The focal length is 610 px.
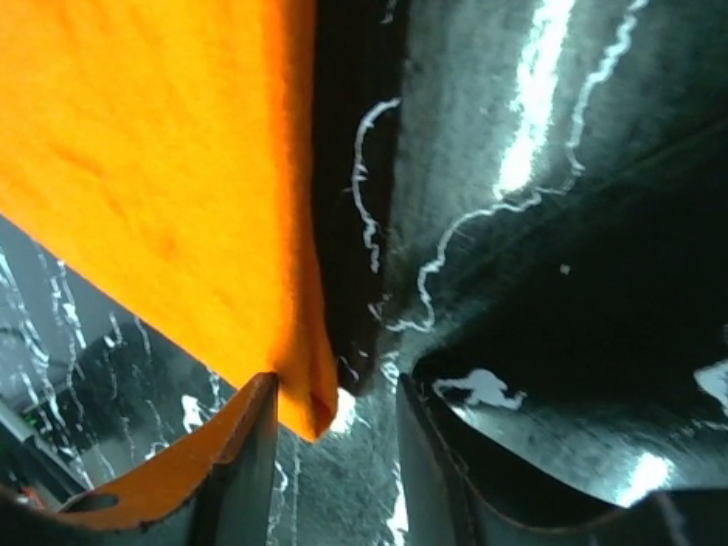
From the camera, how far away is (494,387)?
5.23 inches

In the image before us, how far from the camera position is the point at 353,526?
0.201 m

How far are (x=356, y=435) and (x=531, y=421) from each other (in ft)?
0.199

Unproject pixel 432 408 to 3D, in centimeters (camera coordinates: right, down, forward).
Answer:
(1.3, 2.6, 11.5)

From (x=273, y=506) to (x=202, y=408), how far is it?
4.8cm

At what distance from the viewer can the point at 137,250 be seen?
19.7cm

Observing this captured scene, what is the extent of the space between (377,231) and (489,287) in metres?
0.028

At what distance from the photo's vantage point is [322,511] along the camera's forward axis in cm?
21.0

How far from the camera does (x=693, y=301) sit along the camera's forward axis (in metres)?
0.098

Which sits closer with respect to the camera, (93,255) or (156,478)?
(156,478)

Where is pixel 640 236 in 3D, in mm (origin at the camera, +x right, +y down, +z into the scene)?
(44, -6, 99)

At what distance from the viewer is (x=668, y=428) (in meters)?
0.111

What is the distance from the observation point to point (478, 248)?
0.393 ft

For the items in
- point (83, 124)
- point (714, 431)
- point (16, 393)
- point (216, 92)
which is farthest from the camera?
point (16, 393)

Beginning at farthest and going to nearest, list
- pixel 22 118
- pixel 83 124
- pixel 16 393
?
1. pixel 16 393
2. pixel 22 118
3. pixel 83 124

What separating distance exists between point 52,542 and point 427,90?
0.309 ft

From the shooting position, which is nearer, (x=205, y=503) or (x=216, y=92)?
(x=205, y=503)

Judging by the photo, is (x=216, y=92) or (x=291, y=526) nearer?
(x=216, y=92)

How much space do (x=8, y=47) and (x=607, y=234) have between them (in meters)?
0.188

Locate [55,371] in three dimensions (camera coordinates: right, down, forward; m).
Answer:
(-0.180, 0.057, 0.344)

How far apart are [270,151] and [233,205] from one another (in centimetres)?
2.3

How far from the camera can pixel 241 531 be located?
0.090 meters

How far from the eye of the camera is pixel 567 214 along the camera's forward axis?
10.5 cm
